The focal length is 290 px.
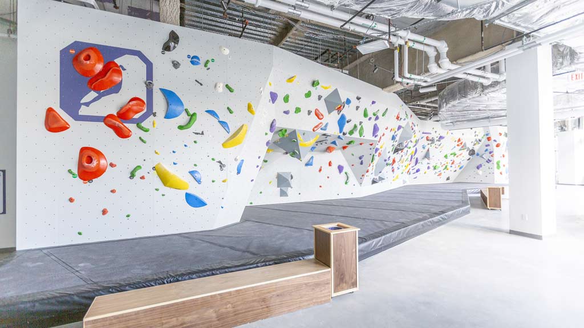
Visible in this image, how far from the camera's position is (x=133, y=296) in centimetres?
207

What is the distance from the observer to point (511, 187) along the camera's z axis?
5207mm

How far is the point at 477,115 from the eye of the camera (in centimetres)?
1020

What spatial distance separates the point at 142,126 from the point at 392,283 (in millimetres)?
3586

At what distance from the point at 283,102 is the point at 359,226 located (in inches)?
107

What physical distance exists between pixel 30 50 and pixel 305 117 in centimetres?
428

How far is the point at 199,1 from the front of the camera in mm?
4871

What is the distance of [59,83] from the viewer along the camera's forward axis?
3.46m

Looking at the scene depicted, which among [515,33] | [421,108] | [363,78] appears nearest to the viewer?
[515,33]

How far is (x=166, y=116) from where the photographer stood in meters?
3.99

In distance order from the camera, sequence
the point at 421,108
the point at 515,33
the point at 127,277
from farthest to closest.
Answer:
the point at 421,108, the point at 515,33, the point at 127,277

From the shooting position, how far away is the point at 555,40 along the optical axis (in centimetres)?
432

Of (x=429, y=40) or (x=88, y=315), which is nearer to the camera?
(x=88, y=315)

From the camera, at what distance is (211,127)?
4.30 m

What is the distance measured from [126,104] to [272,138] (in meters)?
3.03

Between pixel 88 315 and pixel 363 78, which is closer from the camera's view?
pixel 88 315

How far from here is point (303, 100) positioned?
19.4ft

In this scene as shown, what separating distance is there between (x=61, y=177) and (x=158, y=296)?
2.39m

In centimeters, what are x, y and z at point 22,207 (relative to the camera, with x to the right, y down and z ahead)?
(-303, 49, 328)

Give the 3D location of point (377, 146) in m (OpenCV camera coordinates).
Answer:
(2.53, -0.51, 8.62)

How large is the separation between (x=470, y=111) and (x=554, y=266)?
7129mm

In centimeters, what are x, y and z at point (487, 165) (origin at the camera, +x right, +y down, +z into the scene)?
(1004, 10, 1502)

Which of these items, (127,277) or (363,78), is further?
(363,78)
